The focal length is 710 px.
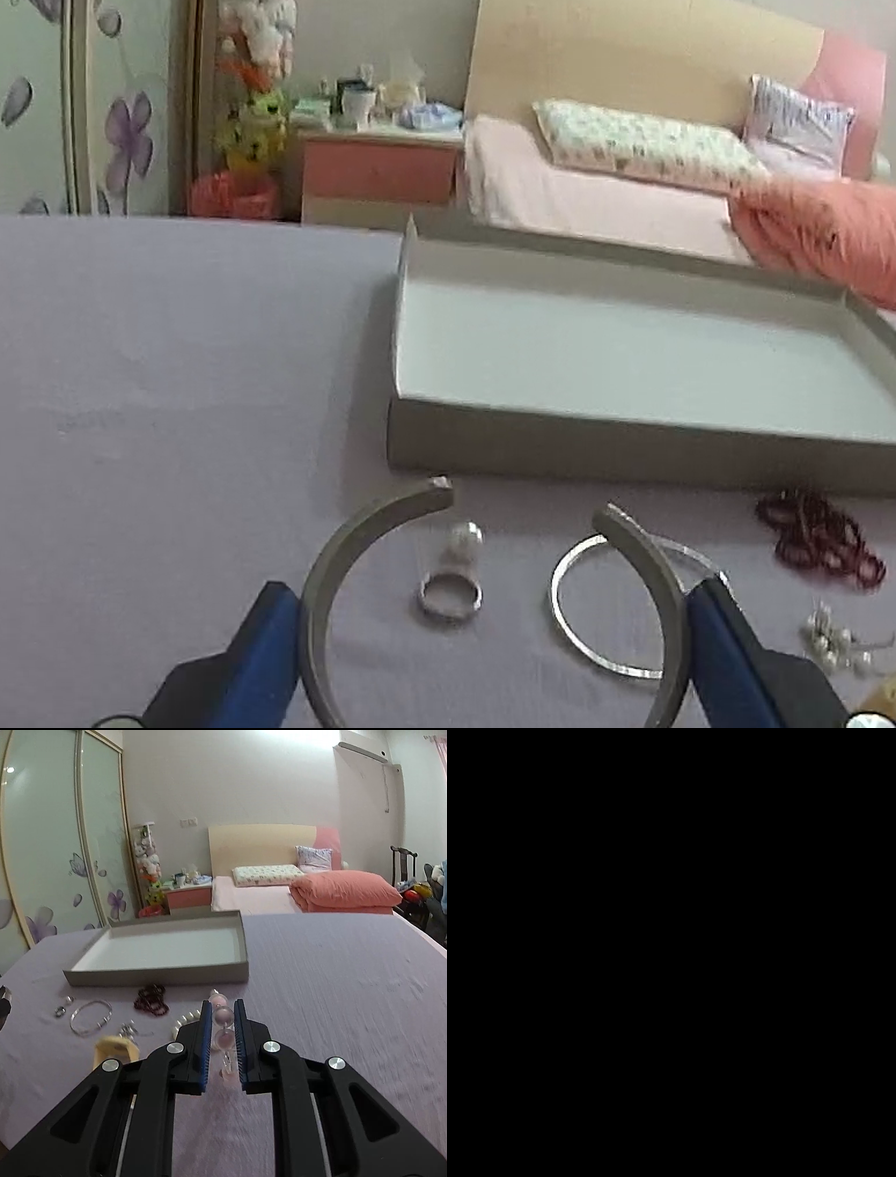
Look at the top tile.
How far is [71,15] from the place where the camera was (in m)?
1.224

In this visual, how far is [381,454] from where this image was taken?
0.300 meters

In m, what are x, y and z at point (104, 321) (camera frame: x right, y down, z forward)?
(-0.195, -0.027, 0.371)

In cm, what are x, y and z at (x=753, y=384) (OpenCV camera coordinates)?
(17.8, 1.0, 39.1)

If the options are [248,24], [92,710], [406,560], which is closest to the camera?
[92,710]

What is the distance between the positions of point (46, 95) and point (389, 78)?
3.949 ft

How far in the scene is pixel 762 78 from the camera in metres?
2.081

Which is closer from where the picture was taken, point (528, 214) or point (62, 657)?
point (62, 657)

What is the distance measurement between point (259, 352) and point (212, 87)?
201.7 cm

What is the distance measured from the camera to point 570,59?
6.929 ft

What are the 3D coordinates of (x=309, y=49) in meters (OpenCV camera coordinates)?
(-0.457, -1.023, 2.125)

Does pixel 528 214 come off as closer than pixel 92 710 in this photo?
No

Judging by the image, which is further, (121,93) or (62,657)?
(121,93)

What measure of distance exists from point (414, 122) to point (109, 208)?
0.904 meters

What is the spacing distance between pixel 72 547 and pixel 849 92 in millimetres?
2685

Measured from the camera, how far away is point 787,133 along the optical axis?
2.091 m

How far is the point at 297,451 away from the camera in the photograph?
295 mm

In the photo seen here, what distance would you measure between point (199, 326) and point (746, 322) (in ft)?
1.159

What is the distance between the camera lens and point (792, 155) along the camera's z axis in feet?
6.850

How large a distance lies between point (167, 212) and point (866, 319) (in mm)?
2058

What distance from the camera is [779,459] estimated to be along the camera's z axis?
29.1cm

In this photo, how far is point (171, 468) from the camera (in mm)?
276

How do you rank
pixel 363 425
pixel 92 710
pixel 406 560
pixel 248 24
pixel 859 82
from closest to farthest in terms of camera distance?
pixel 92 710, pixel 406 560, pixel 363 425, pixel 248 24, pixel 859 82
